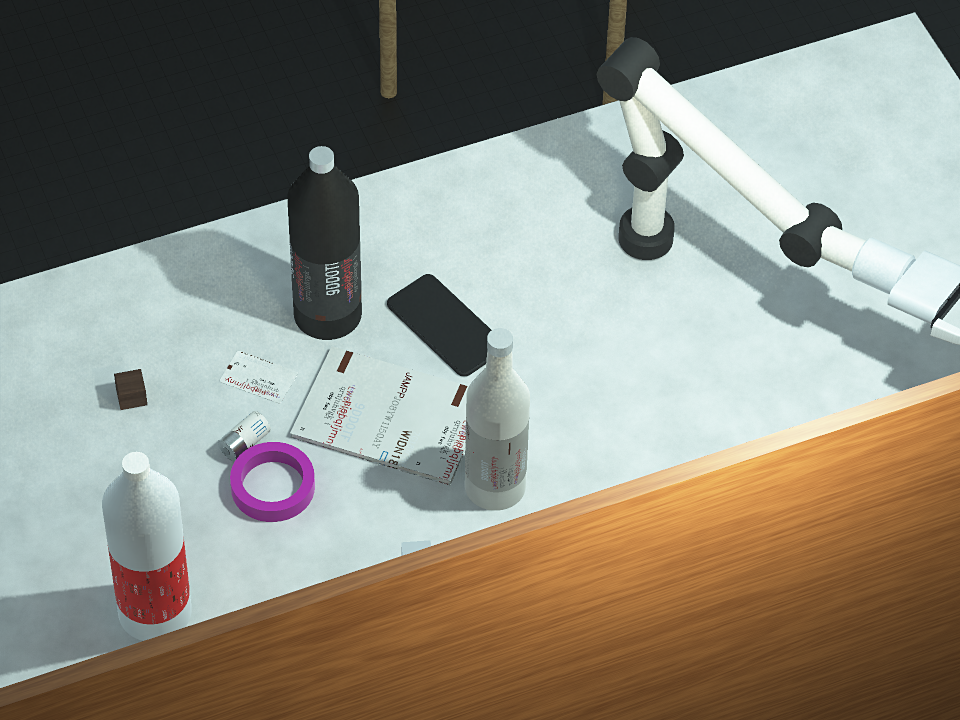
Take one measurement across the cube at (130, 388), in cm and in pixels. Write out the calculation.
Real span ≈ 4.6 cm
Endpoints: (127, 371), (134, 407)
Span in the image = √((134 − 127)² + (407 − 371)²) = 37 px
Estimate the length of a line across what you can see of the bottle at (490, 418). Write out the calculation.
Real span ≈ 7.4 cm
Endpoints: (466, 418), (528, 420)
Span in the image = √((528 − 466)² + (420 − 418)²) = 62 px
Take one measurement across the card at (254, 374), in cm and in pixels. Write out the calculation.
Real span ≈ 8.3 cm
Endpoints: (228, 365), (288, 387)
Span in the image = √((288 − 228)² + (387 − 365)²) = 64 px
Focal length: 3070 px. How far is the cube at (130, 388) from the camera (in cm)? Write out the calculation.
Depth = focal length × real span ÷ span in the image = 3070 × 4.6 ÷ 37 = 381.7 cm
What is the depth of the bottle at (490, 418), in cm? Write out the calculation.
Depth = focal length × real span ÷ span in the image = 3070 × 7.4 ÷ 62 = 366.4 cm
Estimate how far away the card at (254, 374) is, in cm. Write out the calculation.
Depth = focal length × real span ÷ span in the image = 3070 × 8.3 ÷ 64 = 398.1 cm
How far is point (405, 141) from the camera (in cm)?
516.6
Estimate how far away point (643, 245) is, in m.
3.983
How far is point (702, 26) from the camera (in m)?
5.334
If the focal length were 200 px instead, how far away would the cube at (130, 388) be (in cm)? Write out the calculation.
Depth = focal length × real span ÷ span in the image = 200 × 4.6 ÷ 37 = 24.9 cm
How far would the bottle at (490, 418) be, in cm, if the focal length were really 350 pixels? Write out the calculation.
Depth = focal length × real span ÷ span in the image = 350 × 7.4 ÷ 62 = 41.8 cm
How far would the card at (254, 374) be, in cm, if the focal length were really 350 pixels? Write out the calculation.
Depth = focal length × real span ÷ span in the image = 350 × 8.3 ÷ 64 = 45.4 cm
